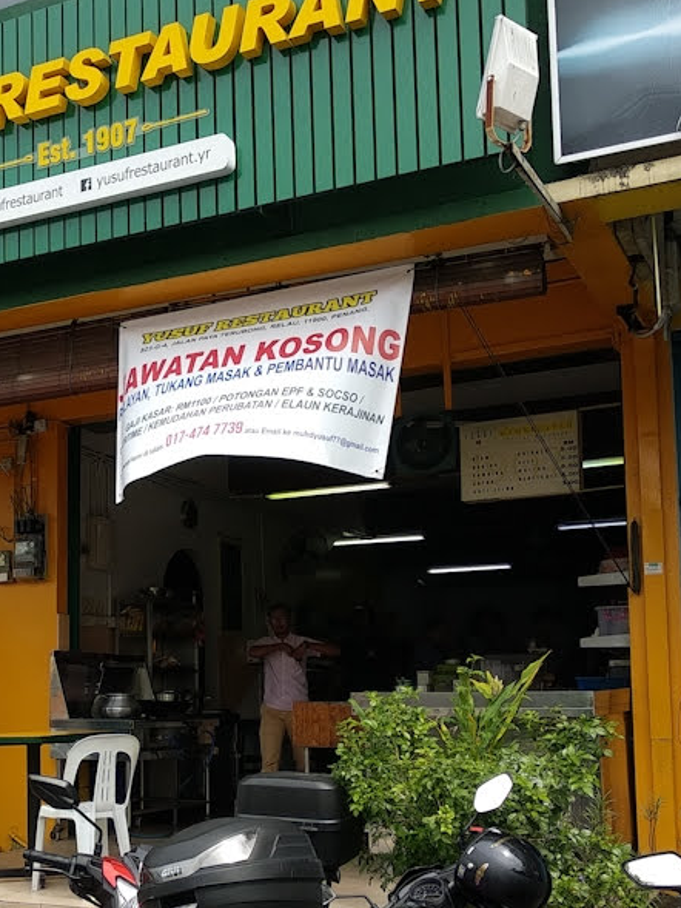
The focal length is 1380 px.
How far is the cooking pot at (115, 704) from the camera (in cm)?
988.3
